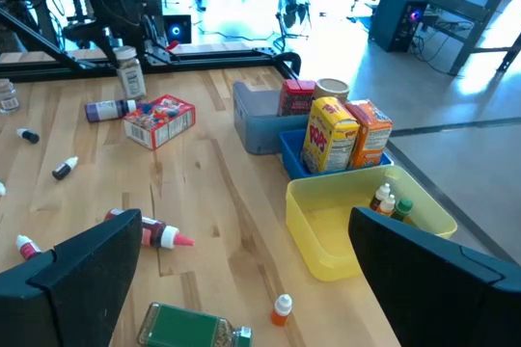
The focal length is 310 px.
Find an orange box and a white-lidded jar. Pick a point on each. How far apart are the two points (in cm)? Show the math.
Orange box: at (374, 121), depth ≈ 43.0 cm
White-lidded jar: at (130, 70), depth ≈ 63.9 cm
Gap across the image ≈ 42.1 cm
Depth gap = 63.9 − 43.0 = 20.9 cm
Distance = √(gap across the image² + depth gap²) = √(42.1² + 20.9²) = 47.0 cm
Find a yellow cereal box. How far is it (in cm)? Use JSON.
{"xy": [332, 125], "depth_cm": 42.9}
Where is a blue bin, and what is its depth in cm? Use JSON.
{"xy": [290, 138], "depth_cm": 52.5}
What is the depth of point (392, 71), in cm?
293.7
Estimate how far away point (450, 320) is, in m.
0.067
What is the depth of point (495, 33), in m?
3.168
